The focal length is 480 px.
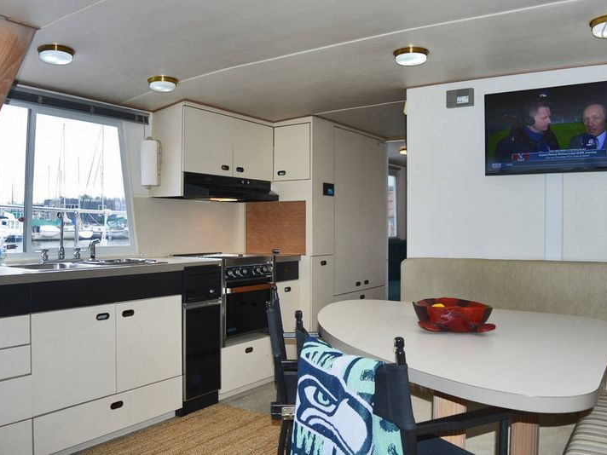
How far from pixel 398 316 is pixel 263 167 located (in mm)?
2632

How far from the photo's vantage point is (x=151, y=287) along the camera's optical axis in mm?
3136

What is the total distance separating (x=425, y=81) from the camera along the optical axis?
3.47 metres

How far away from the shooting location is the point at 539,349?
1.61 m

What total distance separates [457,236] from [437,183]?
0.41 meters

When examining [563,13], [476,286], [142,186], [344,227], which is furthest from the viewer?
[344,227]

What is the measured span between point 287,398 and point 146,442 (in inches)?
69.9

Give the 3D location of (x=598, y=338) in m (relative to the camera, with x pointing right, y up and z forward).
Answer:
(1.09, -0.41, 1.80)

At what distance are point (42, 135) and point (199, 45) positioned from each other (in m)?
1.57

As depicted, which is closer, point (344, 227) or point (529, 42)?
point (529, 42)

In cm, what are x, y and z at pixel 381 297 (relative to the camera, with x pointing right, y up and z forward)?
(88, -79, 546)

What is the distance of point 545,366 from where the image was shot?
55.2 inches

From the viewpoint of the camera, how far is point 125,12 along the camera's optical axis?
2287mm

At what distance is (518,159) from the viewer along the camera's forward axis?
3258 mm

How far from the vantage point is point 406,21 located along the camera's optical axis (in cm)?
242

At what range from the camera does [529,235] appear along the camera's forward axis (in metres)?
3.28

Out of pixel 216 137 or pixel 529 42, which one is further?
pixel 216 137

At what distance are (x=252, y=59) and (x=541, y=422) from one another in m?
2.53

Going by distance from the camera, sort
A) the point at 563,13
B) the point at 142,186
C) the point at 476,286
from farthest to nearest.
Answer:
the point at 142,186, the point at 476,286, the point at 563,13

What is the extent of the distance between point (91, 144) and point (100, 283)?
4.80 ft

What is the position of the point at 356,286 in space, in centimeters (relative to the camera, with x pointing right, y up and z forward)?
(55, -61, 496)

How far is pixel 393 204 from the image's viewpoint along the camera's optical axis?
334 inches

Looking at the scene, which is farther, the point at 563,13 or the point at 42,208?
the point at 42,208
